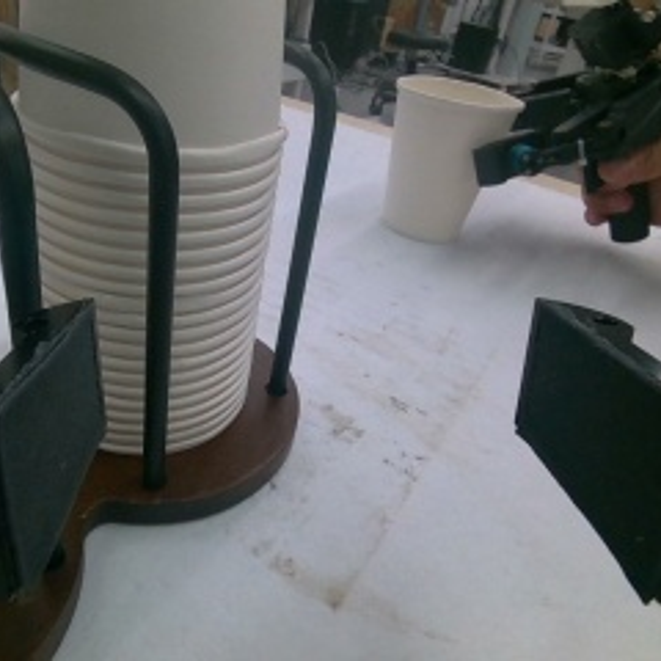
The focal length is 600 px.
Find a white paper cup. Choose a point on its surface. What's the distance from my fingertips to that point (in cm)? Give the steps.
Where the fingertips would meet: pixel (310, 369), depth ≈ 11.4 cm
White paper cup: pixel (455, 117), depth ≈ 34.6 cm
Forward = object depth − fingertip depth = 34.6 − 11.4 = 23.2 cm
Right of the fingertips ≈ 10.4 cm
Down from the fingertips ≈ -13.1 cm
Total distance = √(forward² + right² + down²) = √(23.2² + 10.4² + (-13.1)²) = 28.6 cm
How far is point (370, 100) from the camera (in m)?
3.35
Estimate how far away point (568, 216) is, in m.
0.48
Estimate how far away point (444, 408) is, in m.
0.25
